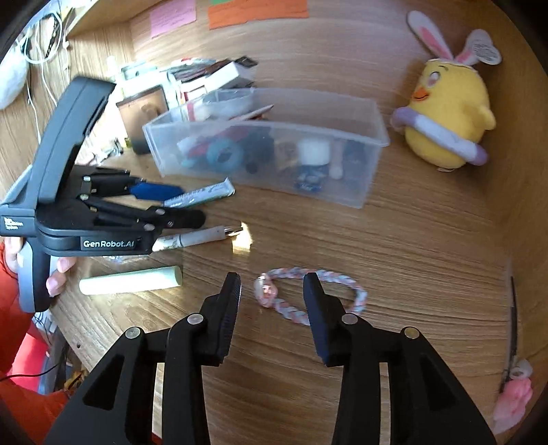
### the depth at the surface at column 180, row 102, in inches? Digits only.
13

### Depth reading at the surface at column 252, row 83, in inches? Digits only.
14

### Camera-to-pale green stick located at column 130, row 281 range, in inches? Digits only.
5

### whats closer to the camera the surface at column 362, row 128 or the white ointment tube located at column 202, row 196
white ointment tube located at column 202, row 196

### Depth-wise, which is further back, the surface at column 321, row 345 or the white pen located at column 199, row 238?
white pen located at column 199, row 238

### Could you tell me how far apart the white pen located at column 199, row 238 and the surface at column 349, row 166 really are, in inches? Digits only.
5

### The surface at column 349, row 166 or the surface at column 276, row 163: which one is farther away from the camera?
surface at column 276, row 163

### Between the white ointment tube located at column 202, row 196 and the pale green stick located at column 130, row 281, what's the distance, in inches? Digits only.
4

